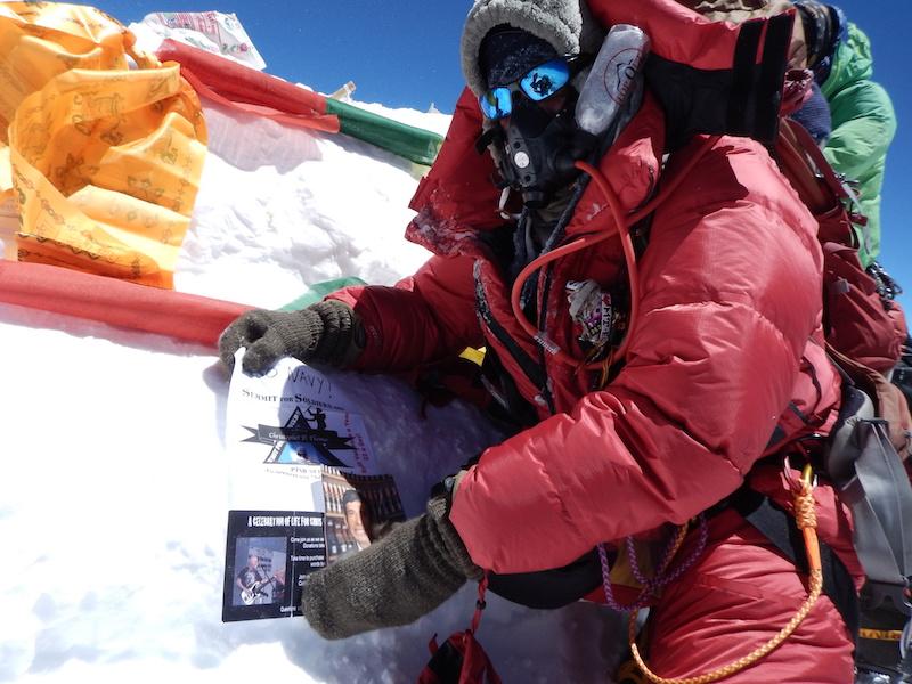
Q1. Before the grasp: does the grey knit glove at (391, 577) fit within a 200 mm grip aperture?
A1. yes

Q2. Could you figure out which of the oxygen mask hose at (596, 238) and the red jacket sleeve at (666, 379) is farther away?
A2. the oxygen mask hose

Q3. what is distance of the grey knit glove at (391, 577) to the camera
A3. 836 mm

